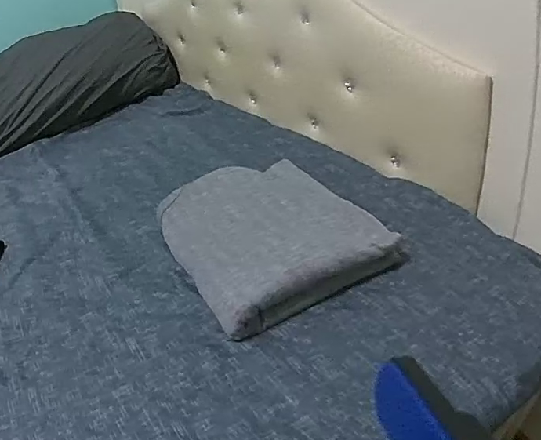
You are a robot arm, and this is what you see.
* **measured depth of pixel (484, 388):** 42.6 cm
* **pixel (39, 197) distance from lens:** 87.2 cm
* **pixel (81, 313) camera range:** 59.4 cm
* **nearer to lens (pixel (165, 432) / pixel (361, 216)):** Pixel (165, 432)
